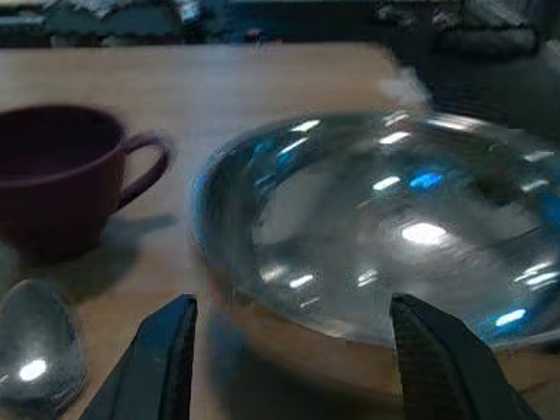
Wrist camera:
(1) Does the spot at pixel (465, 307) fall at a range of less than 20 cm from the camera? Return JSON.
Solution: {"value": false}
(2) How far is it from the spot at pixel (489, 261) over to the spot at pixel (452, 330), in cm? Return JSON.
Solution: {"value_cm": 19.2}
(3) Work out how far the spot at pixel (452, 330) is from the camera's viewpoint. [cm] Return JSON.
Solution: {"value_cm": 8.5}
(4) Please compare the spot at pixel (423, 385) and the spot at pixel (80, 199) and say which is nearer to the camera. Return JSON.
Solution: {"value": "spot at pixel (423, 385)"}
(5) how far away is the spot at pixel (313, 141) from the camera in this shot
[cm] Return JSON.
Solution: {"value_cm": 29.4}
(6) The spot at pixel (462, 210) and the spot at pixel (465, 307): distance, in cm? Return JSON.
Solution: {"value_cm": 5.7}
